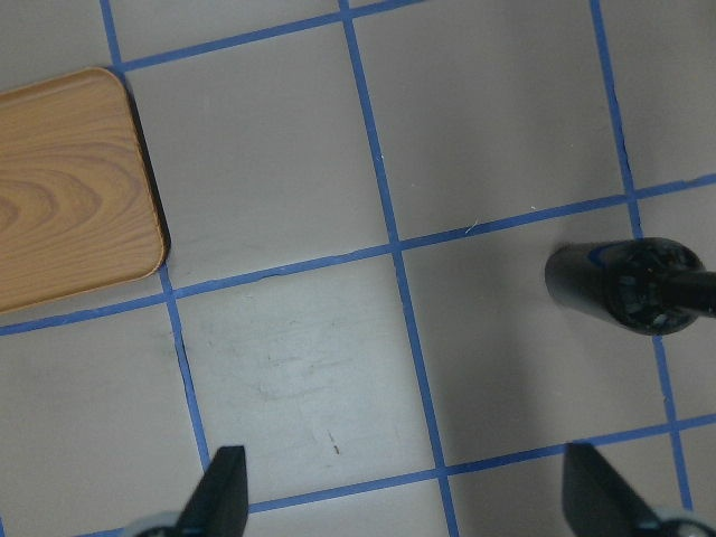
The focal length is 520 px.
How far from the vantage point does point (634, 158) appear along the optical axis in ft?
1.701

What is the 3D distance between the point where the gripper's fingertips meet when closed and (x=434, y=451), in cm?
40.5

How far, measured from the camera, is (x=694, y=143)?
0.516 metres

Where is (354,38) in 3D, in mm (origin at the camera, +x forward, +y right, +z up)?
(523, -7, 234)

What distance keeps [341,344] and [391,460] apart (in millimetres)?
132

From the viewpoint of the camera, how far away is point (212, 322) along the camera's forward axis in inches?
21.33

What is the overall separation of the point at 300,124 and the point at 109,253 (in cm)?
23.9

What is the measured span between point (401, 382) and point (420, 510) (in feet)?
0.450

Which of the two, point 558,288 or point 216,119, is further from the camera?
point 216,119

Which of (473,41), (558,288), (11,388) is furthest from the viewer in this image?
(11,388)

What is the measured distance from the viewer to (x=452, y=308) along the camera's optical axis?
0.532 meters

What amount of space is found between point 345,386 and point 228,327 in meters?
0.136

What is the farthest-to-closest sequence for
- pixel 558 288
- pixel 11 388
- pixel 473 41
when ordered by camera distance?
pixel 11 388 → pixel 473 41 → pixel 558 288

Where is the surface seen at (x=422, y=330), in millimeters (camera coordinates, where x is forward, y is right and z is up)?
(534, 63, -62)

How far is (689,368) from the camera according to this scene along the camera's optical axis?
20.70 inches

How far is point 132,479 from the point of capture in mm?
552

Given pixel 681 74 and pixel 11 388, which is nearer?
pixel 681 74

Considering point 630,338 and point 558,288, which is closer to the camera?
point 558,288

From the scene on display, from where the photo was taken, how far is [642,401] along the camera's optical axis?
529 millimetres

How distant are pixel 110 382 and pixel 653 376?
0.564 metres

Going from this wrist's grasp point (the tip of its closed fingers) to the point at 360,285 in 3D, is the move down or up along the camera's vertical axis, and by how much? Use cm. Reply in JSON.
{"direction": "up", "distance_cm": 4.2}

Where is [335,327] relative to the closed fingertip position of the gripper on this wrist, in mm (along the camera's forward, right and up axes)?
(377, -39, -1)

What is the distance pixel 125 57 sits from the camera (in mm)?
533

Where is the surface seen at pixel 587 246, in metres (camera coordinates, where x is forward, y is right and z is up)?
(0.468, 0.204, 0.022)

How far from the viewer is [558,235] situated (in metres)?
0.525

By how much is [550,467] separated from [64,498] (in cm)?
51.7

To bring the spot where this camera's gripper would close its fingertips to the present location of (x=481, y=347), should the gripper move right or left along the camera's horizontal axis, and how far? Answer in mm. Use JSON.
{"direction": "right", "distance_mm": 111}
